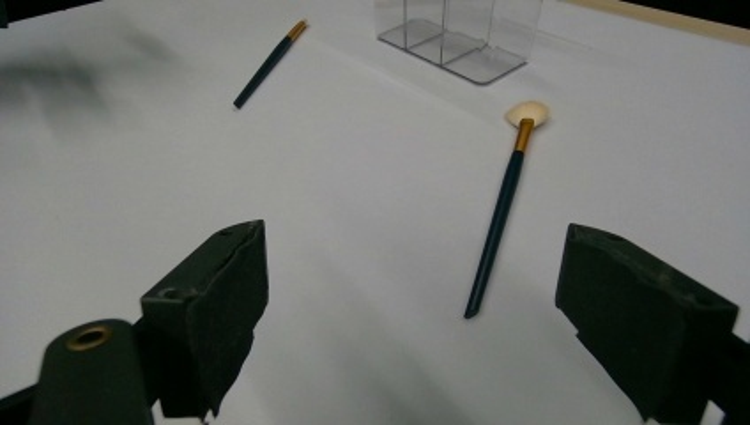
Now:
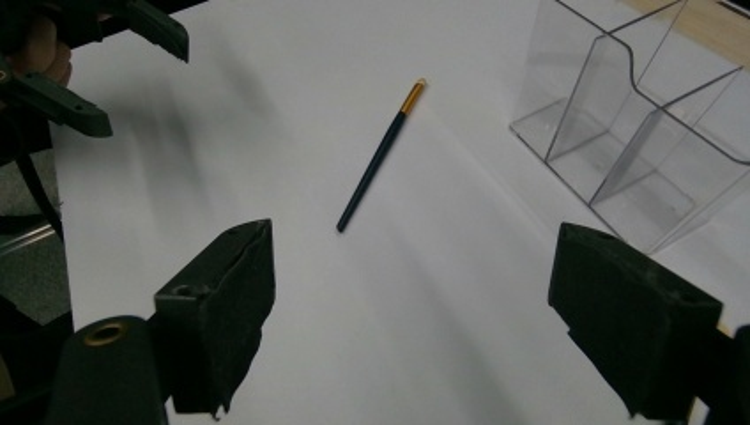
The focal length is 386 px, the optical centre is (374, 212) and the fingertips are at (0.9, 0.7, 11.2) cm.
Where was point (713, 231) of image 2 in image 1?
[532, 68]
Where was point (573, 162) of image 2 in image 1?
[427, 47]
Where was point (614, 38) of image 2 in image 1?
out of view
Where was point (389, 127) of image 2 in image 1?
[278, 44]
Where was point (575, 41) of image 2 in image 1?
out of view
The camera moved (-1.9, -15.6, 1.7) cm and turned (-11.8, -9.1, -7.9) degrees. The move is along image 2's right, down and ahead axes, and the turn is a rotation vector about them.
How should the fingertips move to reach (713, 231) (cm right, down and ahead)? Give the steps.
In image 1: (532, 68)
Lens distortion: small
Without the rotation = (532, 68) rotated by (11.8, 9.1, 7.9) degrees = (661, -17)
Parallax in y = -17 - 231 = -248 px
Pixels from centre = -17 - 212 = -229 px
Depth = (focal length * move down - pixels from centre * move ahead) / parallax = (386 * (-15.6) - (-229) * 1.7) / (-248) = (-6021.6 - (-389.3)) / (-248) = -5632.3 / (-248) = 22.7 cm
Right of the camera ~ 20.2 cm
Down from the camera ~ 1.1 cm
From the fingertips = (right, down, depth) - fingertips = (20.2, 1.1, 22.7) - (0.9, 0.7, 11.2) = (19.3, 0.4, 11.5) cm
Would the fingertips close on that exact spot? no
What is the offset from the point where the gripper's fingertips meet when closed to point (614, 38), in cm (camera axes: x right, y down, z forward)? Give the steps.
In image 1: out of view, so can't triangulate
Depth by eye ~ 17.4 cm
Right of the camera ~ 10.9 cm
Down from the camera ~ -8.0 cm
From the fingertips = (right, down, depth) - fingertips = (10.9, -8.0, 17.4) - (0.9, 0.7, 11.2) = (10.0, -8.7, 6.2) cm
Would the fingertips close on that exact spot? no
